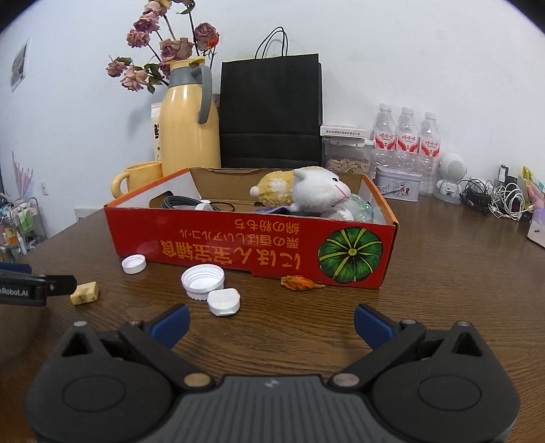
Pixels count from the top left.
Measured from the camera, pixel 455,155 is 503 millimeters away.
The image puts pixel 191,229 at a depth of 245 millimeters.
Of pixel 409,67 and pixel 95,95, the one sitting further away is pixel 95,95.
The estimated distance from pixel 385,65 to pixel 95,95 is 1087 millimeters.
